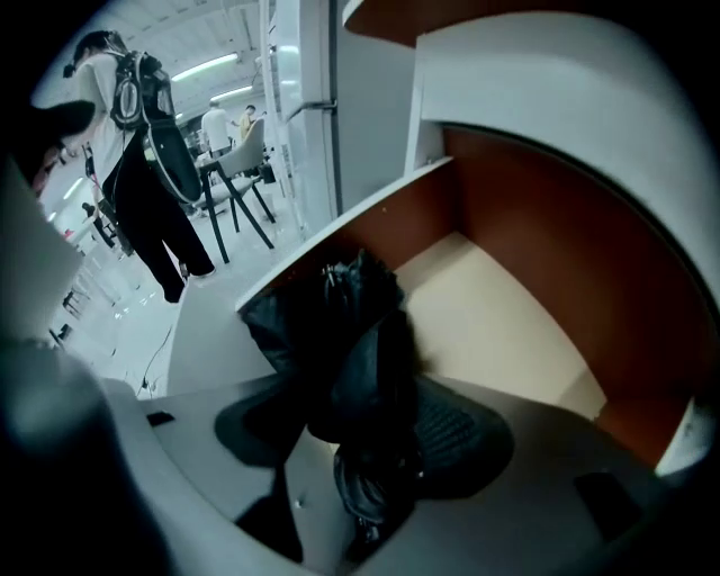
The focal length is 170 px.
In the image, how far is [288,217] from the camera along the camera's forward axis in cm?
138.5

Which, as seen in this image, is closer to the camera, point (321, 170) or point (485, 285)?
point (485, 285)

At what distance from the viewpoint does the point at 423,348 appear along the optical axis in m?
0.16

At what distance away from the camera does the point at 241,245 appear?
1.18m

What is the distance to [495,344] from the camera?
0.14 meters

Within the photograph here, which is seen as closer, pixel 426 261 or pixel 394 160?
pixel 426 261

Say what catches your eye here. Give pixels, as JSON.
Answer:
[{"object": "black folded umbrella", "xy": [349, 338]}, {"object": "bystander", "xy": [146, 169]}]

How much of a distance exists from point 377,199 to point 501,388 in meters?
0.21

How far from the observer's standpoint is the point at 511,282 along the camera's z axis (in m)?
0.15

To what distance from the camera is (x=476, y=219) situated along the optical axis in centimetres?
16.1

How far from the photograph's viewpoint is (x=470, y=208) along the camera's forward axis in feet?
0.52

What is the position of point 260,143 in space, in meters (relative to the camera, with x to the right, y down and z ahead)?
(-0.575, -0.825, 0.707)

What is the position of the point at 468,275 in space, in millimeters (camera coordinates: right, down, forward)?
(123, -15, 175)

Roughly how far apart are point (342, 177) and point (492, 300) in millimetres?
329

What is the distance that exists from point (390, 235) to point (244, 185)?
1123 mm

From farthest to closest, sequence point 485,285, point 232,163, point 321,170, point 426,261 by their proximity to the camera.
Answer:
point 232,163, point 321,170, point 426,261, point 485,285

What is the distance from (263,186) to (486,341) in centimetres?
260.8

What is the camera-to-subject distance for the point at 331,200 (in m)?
0.33
